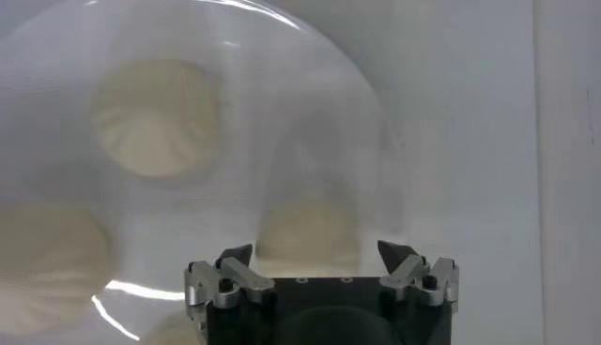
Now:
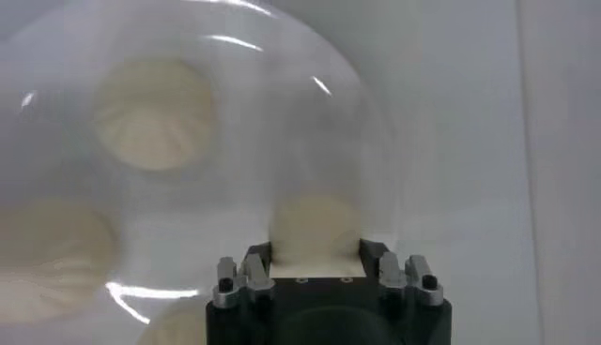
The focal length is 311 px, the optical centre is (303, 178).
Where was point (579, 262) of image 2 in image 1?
[591, 276]
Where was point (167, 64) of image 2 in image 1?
[170, 65]
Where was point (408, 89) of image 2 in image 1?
[417, 95]
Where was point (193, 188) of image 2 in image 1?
[194, 194]
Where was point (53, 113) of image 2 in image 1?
[51, 114]
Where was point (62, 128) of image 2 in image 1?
[60, 130]
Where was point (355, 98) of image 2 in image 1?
[362, 104]
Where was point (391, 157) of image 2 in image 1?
[398, 165]
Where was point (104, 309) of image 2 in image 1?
[99, 317]
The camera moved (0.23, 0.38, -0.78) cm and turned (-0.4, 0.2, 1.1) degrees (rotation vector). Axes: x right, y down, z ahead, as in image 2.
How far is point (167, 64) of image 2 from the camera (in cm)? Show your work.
Same point in image 1: (170, 65)
Lens distortion: small
Without the rotation = (170, 65) rotated by (0.4, -0.2, -1.1) degrees = (166, 65)
Parallax in x = 166 - 167 = -1 px, too small to triangulate
Depth ~ 23.0 cm
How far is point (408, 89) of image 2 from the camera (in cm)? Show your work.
Same point in image 1: (417, 95)
Lens distortion: small
Without the rotation = (417, 95) rotated by (0.4, -0.2, -1.1) degrees = (414, 91)
Parallax in x = 414 - 408 = 6 px, too small to triangulate
Depth ~ 28.1 cm
